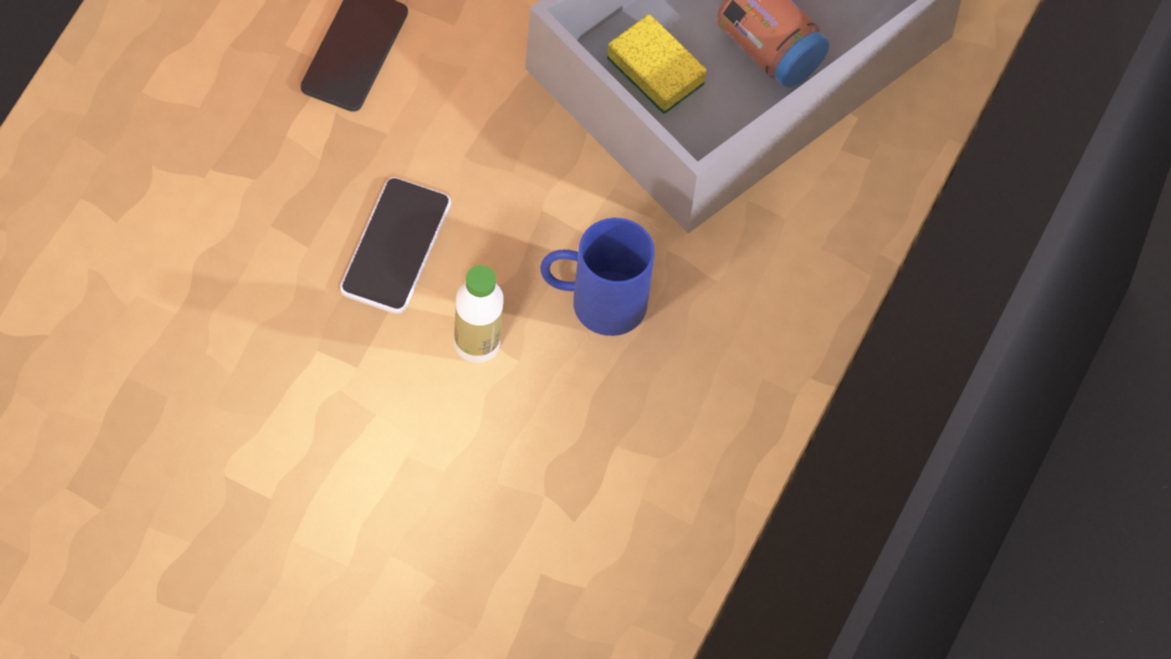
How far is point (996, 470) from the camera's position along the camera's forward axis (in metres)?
4.699

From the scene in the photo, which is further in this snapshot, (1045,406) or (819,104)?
(1045,406)

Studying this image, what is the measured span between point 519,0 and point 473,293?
1.475ft

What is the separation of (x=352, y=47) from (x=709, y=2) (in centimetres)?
38.7

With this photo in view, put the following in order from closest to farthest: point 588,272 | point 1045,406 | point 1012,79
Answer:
point 588,272
point 1045,406
point 1012,79

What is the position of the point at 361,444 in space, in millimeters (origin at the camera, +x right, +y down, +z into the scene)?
(-226, 116, 4360)

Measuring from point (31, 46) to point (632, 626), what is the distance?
167.9 cm

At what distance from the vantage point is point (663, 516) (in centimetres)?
434.0

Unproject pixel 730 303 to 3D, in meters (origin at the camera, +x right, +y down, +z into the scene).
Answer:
(0.150, -0.026, 4.459)

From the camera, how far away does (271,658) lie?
13.923 ft

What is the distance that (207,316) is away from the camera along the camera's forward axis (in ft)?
14.499

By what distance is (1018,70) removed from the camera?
223.68 inches

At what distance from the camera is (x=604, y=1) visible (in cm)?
456.6

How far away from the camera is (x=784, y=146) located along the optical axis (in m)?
4.507

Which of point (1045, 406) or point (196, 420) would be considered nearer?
point (196, 420)

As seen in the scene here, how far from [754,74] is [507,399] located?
47.1 centimetres

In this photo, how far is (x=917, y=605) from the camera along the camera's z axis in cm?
446.2

